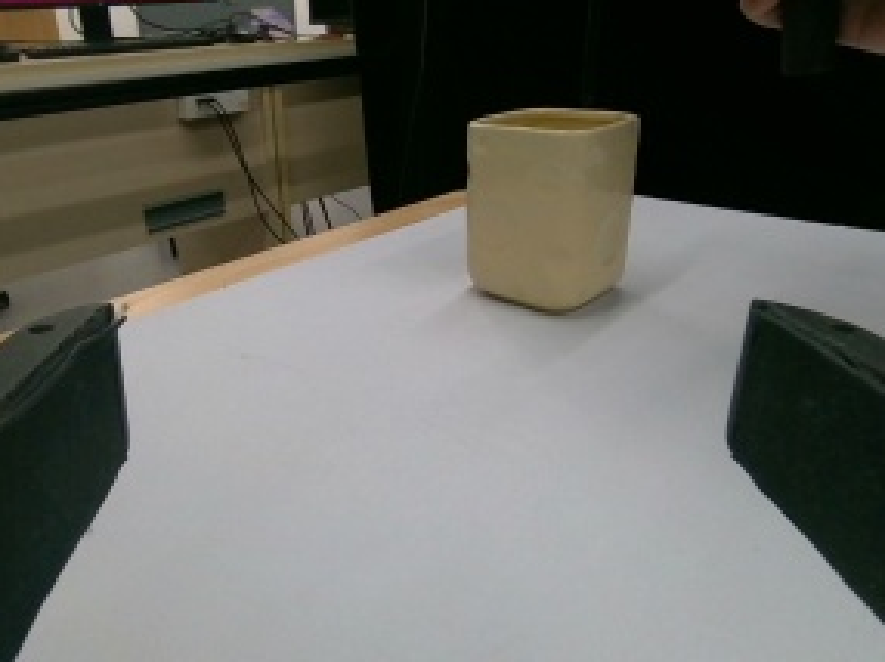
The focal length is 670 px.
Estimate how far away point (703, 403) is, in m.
0.31
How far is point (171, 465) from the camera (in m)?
0.29
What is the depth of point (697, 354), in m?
0.35
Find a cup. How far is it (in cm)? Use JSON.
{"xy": [555, 205], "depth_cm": 37.5}
